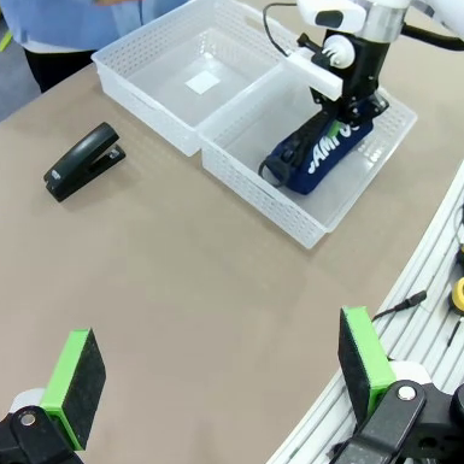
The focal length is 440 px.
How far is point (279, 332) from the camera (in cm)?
50.6
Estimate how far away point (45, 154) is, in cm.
61.6
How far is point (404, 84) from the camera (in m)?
0.76
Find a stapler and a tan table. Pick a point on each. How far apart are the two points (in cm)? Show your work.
Stapler: at (86, 160), depth ≈ 56.3 cm
Tan table: at (160, 297), depth ≈ 52.0 cm
Gap across the image ≈ 19.7 cm
Depth gap = 56.3 − 52.0 = 4.3 cm
Total distance = √(gap across the image² + depth gap²) = √(19.7² + 4.3²) = 20.2 cm
